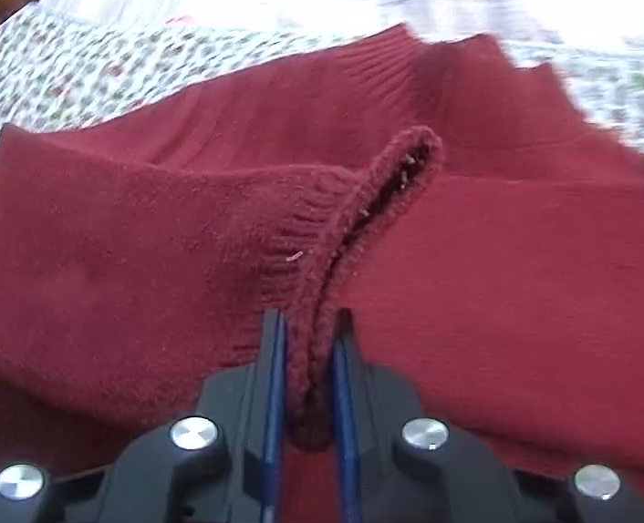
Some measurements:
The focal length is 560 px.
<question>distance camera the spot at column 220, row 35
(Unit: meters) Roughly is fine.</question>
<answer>Estimated at 0.44 meters.</answer>
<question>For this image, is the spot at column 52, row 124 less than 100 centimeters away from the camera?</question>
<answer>yes</answer>
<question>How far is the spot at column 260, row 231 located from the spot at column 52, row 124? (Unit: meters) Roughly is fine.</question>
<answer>The distance is about 0.36 meters.</answer>
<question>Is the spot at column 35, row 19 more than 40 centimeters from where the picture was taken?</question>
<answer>yes</answer>
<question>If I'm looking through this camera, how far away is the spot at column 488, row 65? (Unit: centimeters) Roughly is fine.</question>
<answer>Around 29 centimeters.</answer>
